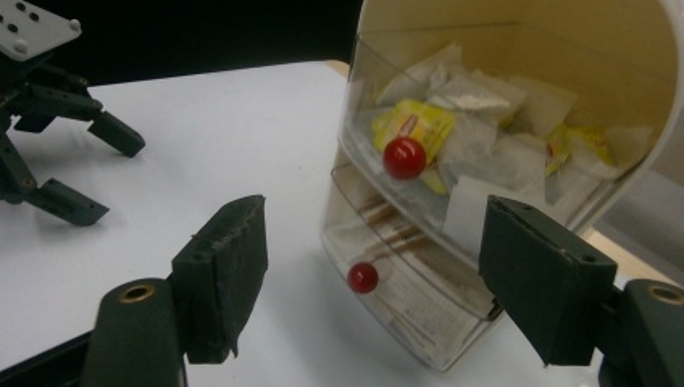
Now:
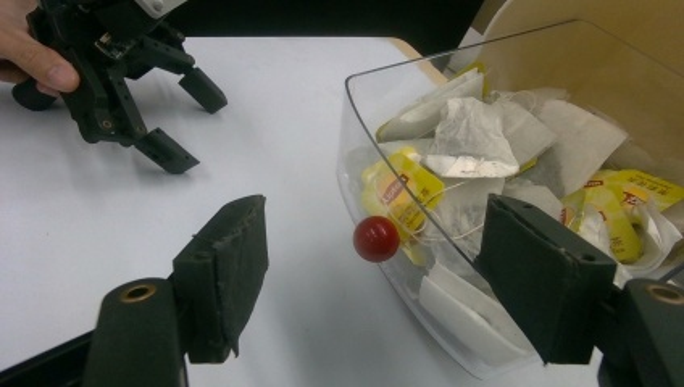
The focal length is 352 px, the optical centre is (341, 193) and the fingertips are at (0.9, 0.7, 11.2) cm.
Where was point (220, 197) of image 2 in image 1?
[139, 243]
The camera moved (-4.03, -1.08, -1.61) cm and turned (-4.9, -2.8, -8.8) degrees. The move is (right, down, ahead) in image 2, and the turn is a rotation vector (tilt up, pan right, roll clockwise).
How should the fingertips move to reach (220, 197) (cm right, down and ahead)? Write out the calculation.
Match in image 1: (139, 243)
Lens distortion: small
With the camera's turn undone = (139, 243) rotated by (4.9, 2.8, 8.8) degrees = (159, 183)
Disparity in x = 159 - 220 = -61 px
Pixels from centre = 159 - 341 = -182 px
Depth = (focal length * move right - pixels from centre * move ahead) / disparity = (352 * (-4.03) - (-182) * (-1.61)) / (-61) = (-1418.56 - 293.02) / (-61) = -1711.58 / (-61) = 28.1 cm
Right of the camera = (x - centre x) * depth / focal length = (220 - 341) * 28.1 / 352 = -9.7 cm
Down from the camera = (y - centre y) * depth / focal length = (197 - 193) * 28.1 / 352 = 0.3 cm
Offset = (right, down, depth) - fingertips = (-9.7, 0.3, 28.1) - (0.9, 0.7, 11.2) = (-10.6, -0.4, 16.9) cm
If I closed now, would that point be between the fingertips? no
